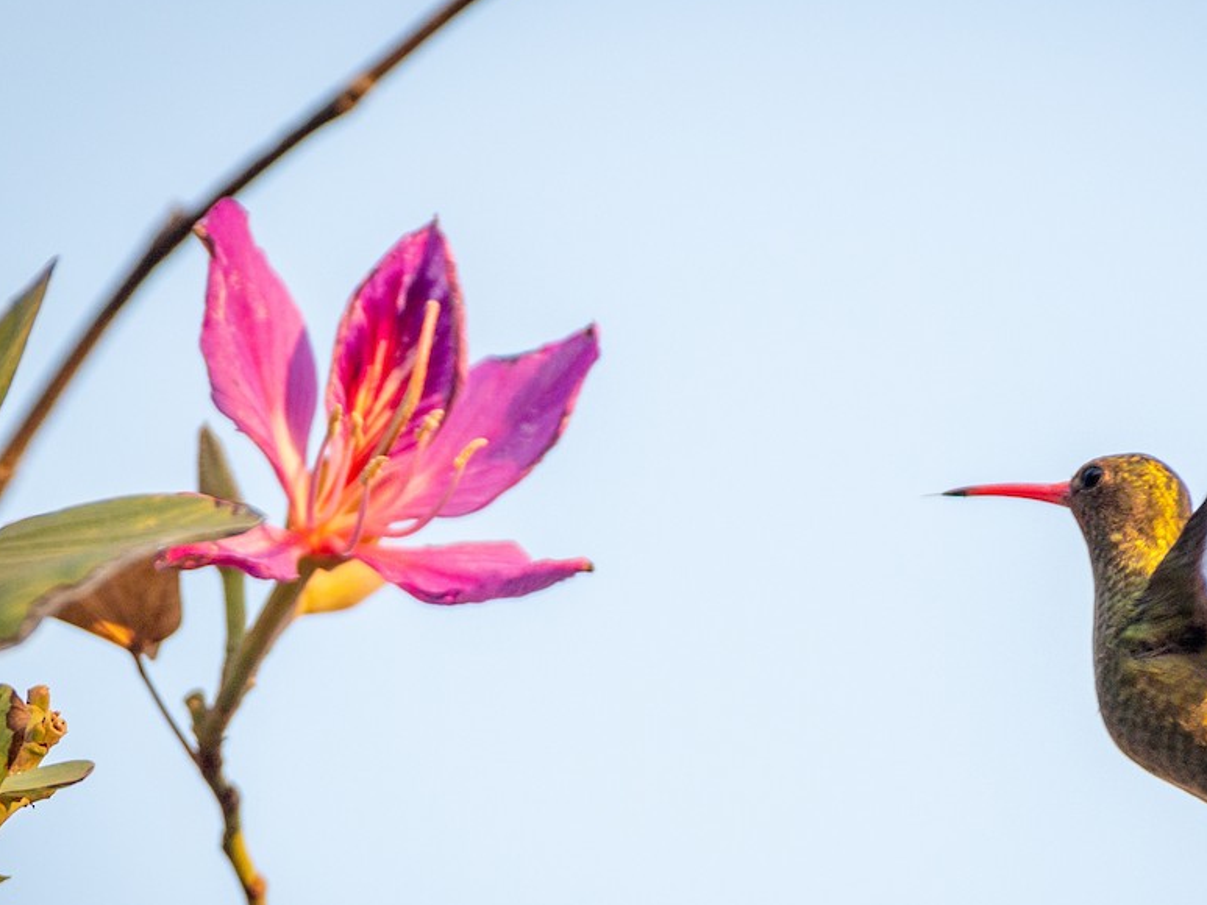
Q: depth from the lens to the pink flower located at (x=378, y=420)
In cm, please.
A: Its depth is about 50.6 cm.
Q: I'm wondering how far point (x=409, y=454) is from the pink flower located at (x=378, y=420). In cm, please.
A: It's about 1.0 cm.
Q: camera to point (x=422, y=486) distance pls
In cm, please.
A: Estimated at 50.1 cm.
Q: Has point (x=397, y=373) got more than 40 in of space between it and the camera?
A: no
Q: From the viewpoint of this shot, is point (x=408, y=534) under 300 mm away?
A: no
